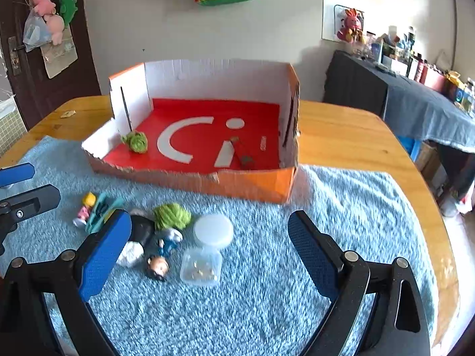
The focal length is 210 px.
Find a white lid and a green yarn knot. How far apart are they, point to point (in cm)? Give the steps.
White lid: pixel (212, 230), depth ≈ 18.6 cm
Green yarn knot: pixel (136, 141), depth ≈ 28.6 cm
Gap across the image ≈ 14.1 cm
Depth gap = 28.6 - 18.6 = 10.0 cm
Distance = sqrt(gap across the image^2 + depth gap^2) = sqrt(14.1^2 + 10.0^2) = 17.3 cm
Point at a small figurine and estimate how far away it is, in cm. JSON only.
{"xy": [80, 221], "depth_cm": 19.3}
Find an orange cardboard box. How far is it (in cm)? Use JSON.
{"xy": [186, 82], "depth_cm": 37.4}
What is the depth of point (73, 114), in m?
0.49
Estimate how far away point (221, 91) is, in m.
0.37
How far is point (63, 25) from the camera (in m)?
0.94
